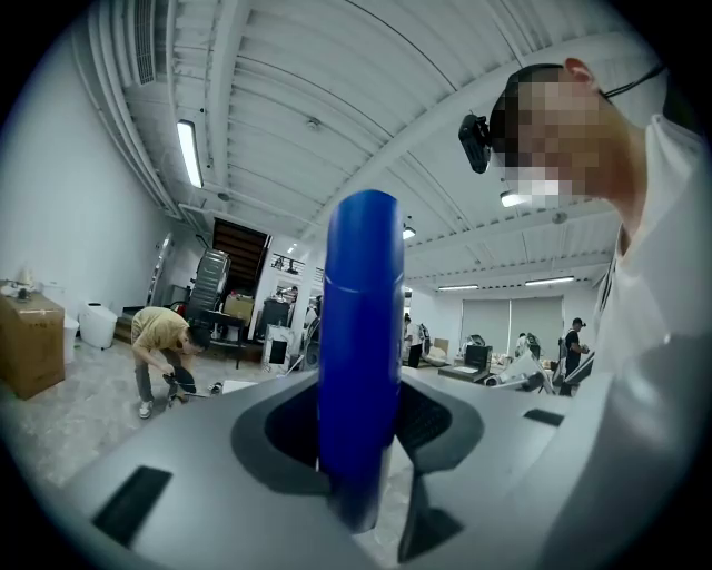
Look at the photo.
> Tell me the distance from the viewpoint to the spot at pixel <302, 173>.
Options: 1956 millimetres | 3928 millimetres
1956 millimetres
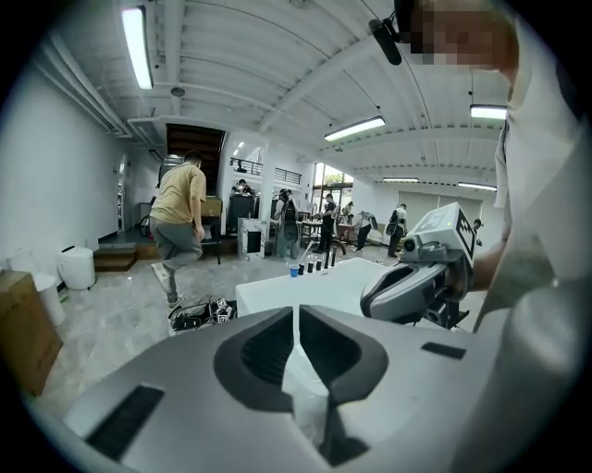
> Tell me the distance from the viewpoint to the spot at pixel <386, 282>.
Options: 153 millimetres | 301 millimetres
153 millimetres
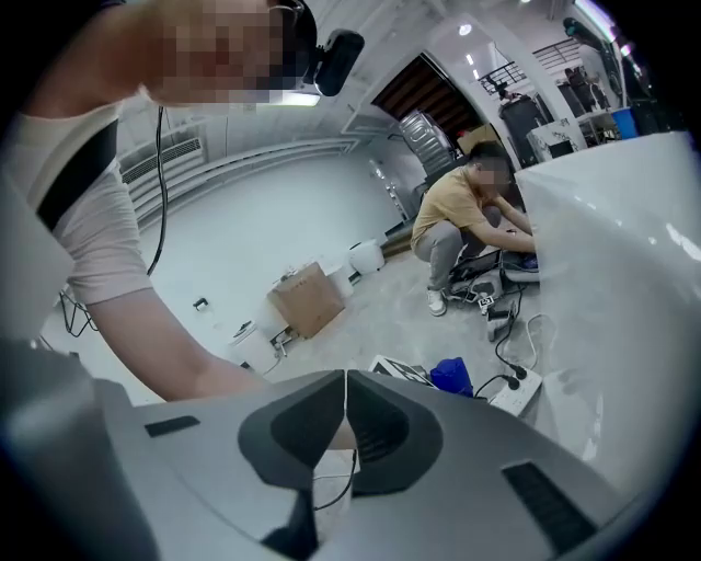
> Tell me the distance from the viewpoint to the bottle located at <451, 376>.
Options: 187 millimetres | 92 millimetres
187 millimetres
